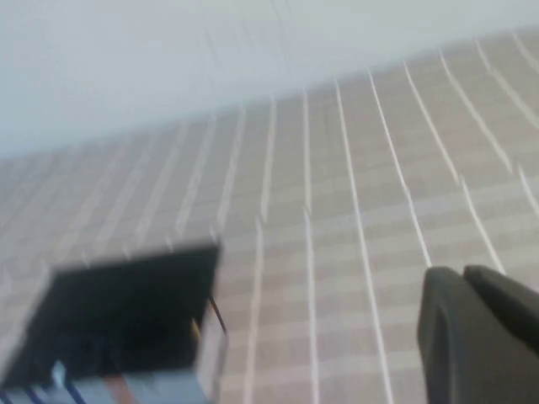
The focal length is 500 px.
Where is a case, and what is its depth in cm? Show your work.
Pixel: (127, 312)
Edge pixels: (28, 323), (223, 323)
Span in pixels = 223 − 28 = 195 px
Real span ≈ 16.8 cm
Distance from the camera = focal length × real span / span in pixels = 500 × 16.8 / 195 = 43.1 cm
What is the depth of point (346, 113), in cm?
72.6
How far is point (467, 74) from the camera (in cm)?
72.7
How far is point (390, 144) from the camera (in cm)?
61.7
